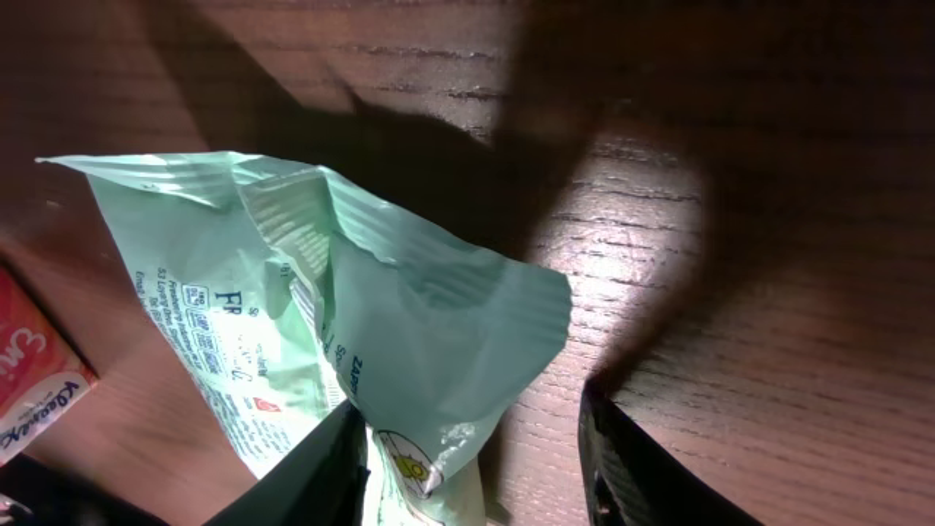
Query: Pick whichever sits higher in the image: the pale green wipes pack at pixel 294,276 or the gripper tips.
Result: The pale green wipes pack at pixel 294,276 is higher in the image.
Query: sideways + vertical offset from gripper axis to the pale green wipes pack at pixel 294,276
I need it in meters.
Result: It's 0.03 meters to the left and 0.03 meters up.
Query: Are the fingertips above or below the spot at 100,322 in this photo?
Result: The fingertips appear below the spot at 100,322 in the photo.
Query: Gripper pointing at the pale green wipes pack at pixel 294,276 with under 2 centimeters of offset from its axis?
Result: No.
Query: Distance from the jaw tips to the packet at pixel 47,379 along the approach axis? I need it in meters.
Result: 0.07 meters.
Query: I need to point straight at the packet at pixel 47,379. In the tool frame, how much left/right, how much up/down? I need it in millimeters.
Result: The sideways and vertical offset from the gripper's axis to the packet at pixel 47,379 is 162 millimeters to the left and 47 millimeters down.
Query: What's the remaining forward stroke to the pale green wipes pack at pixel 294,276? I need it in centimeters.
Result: 1 centimeter.
